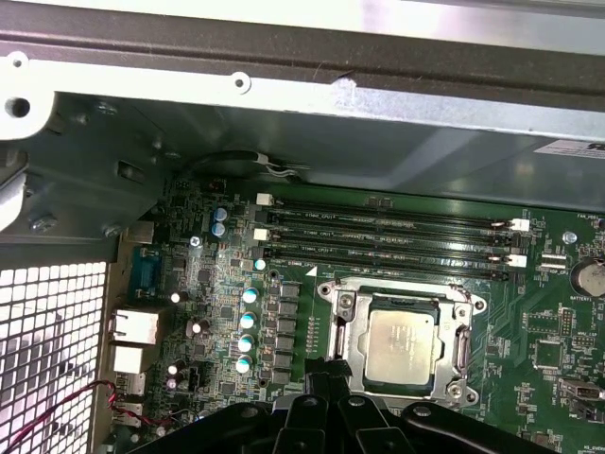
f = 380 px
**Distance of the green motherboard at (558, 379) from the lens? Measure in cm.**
22.5 cm.

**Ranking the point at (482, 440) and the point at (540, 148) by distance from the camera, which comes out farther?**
The point at (540, 148).

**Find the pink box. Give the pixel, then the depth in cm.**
No pink box in this image.

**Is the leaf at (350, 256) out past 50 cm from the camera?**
Not found.

